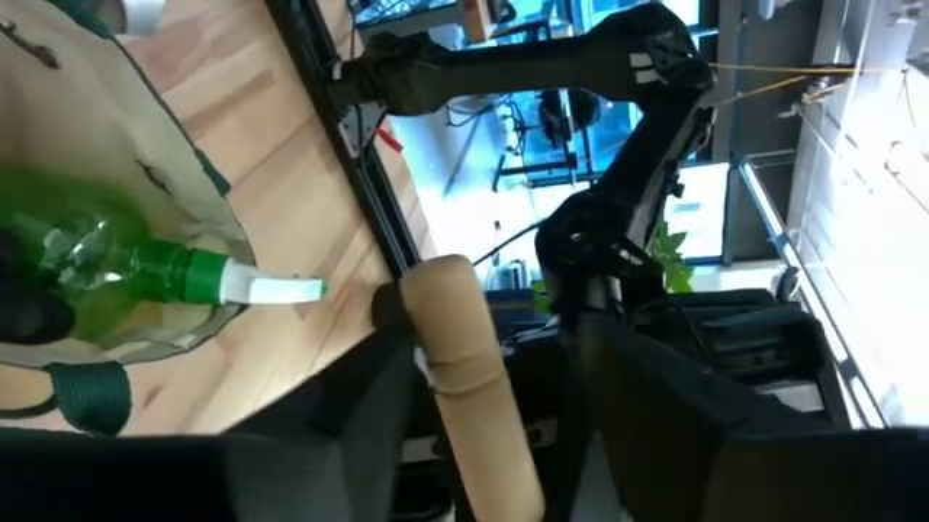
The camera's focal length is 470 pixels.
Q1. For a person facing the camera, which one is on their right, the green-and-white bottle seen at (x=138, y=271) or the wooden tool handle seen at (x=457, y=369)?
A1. the green-and-white bottle

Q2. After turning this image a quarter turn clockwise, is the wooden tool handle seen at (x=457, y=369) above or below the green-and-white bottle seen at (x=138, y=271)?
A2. below

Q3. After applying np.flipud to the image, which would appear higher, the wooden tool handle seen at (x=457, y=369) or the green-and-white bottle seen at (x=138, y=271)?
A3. the wooden tool handle

